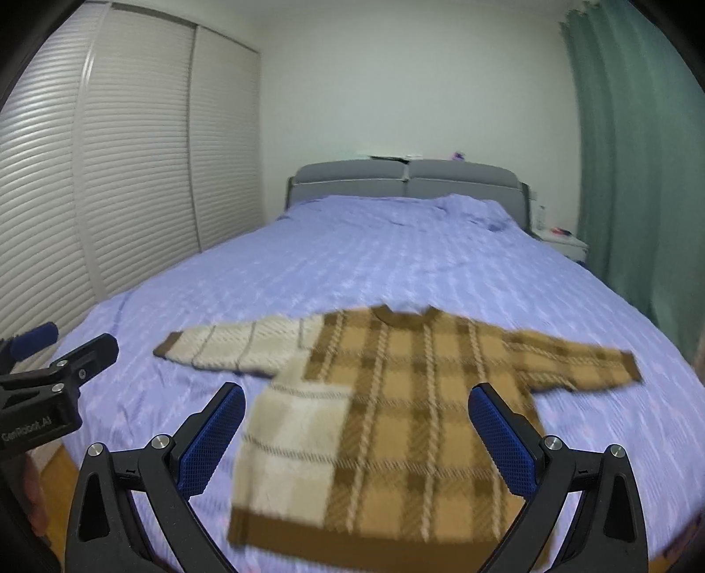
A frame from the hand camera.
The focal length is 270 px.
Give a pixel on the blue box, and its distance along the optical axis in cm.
blue box not visible
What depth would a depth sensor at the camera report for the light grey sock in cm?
no light grey sock visible
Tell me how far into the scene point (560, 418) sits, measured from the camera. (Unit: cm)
27.2
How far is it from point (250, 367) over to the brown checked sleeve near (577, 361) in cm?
55.2
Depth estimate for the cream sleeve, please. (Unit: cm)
44.1
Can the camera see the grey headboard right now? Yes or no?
yes
